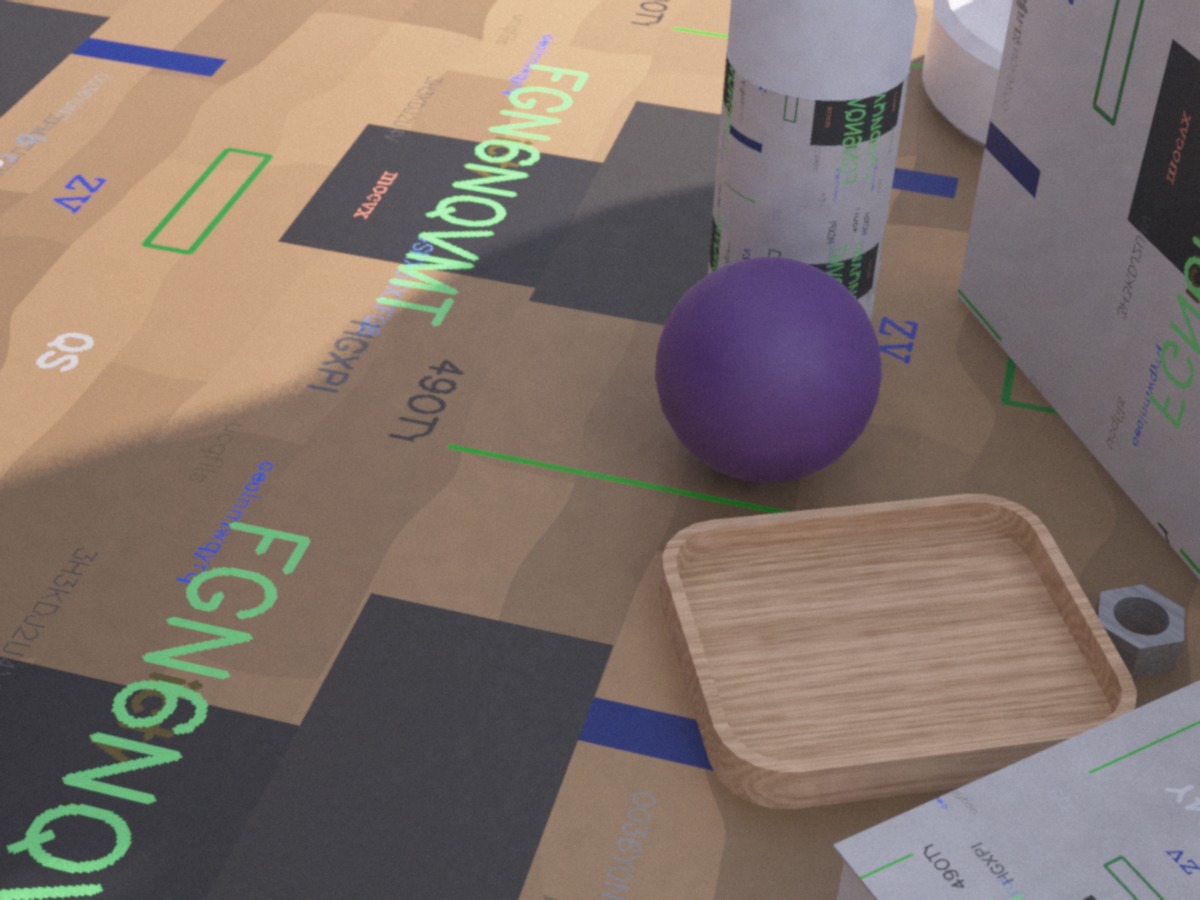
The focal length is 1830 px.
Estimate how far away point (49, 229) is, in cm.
55.2
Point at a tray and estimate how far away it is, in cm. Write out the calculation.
Pixel: (883, 647)
Edge pixels: (682, 673), (1098, 619)
Size in pixels = √((1098 − 682)² + (673 − 619)²) = 419 px
Real size ≈ 9.7 cm
Distance from the camera = focal length × real size ÷ size in pixels = 1830 × 9.7 ÷ 419 = 42.4 cm
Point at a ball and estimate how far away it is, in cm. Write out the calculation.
Pixel: (768, 369)
Edge pixels: (655, 370), (880, 370)
Size in pixels = 880 − 655 = 225 px
Real size ≈ 5.5 cm
Distance from the camera = focal length × real size ÷ size in pixels = 1830 × 5.5 ÷ 225 = 44.7 cm
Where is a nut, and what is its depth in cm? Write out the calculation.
Pixel: (1145, 619)
Edge pixels: (1135, 586), (1151, 674)
Size in pixels = √((1151 − 1135)² + (674 − 586)²) = 89 px
Real size ≈ 2.1 cm
Distance from the camera = focal length × real size ÷ size in pixels = 1830 × 2.1 ÷ 89 = 43.2 cm
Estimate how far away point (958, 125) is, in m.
0.612
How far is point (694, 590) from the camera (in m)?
0.434
